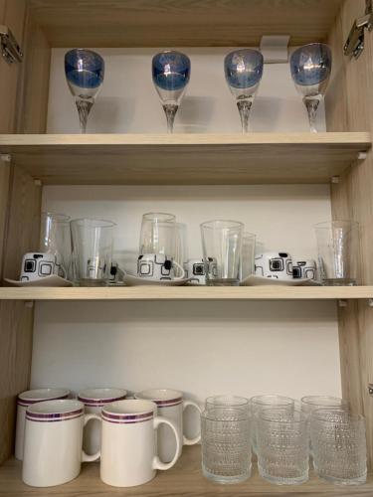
[request] Tell me the distance between the camera and the small glass tumbler at (339, 446).
[reply] Relative to the camera, the small glass tumbler at (339, 446) sits at a depth of 74.2 cm.
[request] Is the ribbed glass tumbler at (226, 444) less than 43 cm away from where the picture was taken? Reply YES or NO.
[reply] NO.
[request] What's farther from the viewpoint: the striped white mug at (55, 442) or the surface at (179, 331)?
[reply] When the striped white mug at (55, 442) and the surface at (179, 331) are compared by camera distance, the farther is the surface at (179, 331).
[request] Length of the straight line joining the ribbed glass tumbler at (226, 444) and the small glass tumbler at (339, 446)?
[reply] The estimated distance from the small glass tumbler at (339, 446) to the ribbed glass tumbler at (226, 444) is 15.0 cm.
[request] Can you tell me whether the surface at (173, 344) or the white ceramic cup at (131, 442) is closer to the camera?
[reply] Between the surface at (173, 344) and the white ceramic cup at (131, 442), the lens is nearest to the white ceramic cup at (131, 442).
